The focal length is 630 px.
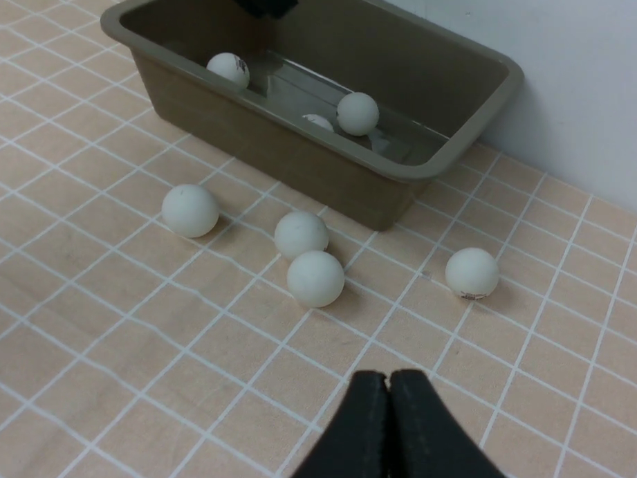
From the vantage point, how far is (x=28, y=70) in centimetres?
60.3

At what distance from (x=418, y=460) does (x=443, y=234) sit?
1.474 feet

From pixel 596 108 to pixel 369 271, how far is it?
0.262 metres

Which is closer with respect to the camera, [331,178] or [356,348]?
[356,348]

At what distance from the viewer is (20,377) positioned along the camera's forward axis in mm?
385

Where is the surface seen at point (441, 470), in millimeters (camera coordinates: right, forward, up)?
(16, 79, -29)

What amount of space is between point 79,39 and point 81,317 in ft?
1.152

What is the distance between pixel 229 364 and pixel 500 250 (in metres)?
0.245

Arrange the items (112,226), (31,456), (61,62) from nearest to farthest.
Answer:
(31,456) → (112,226) → (61,62)

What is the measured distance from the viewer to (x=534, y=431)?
397mm

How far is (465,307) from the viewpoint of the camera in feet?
1.525

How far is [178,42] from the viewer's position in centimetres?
58.4

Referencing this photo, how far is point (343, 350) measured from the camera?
0.424 meters

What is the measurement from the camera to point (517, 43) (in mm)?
559

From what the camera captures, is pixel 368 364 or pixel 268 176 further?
pixel 268 176

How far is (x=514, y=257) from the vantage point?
51.0 cm

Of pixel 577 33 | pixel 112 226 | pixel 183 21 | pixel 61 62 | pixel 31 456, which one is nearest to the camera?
pixel 31 456

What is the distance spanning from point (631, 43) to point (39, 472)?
520 millimetres

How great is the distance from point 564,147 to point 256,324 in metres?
0.349

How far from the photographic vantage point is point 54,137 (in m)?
0.542

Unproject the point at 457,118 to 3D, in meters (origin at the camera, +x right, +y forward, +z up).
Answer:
(0.135, 0.604, 0.117)

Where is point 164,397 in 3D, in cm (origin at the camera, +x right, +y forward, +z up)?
(-9.2, 38.5, -9.6)

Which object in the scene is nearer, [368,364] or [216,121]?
[368,364]
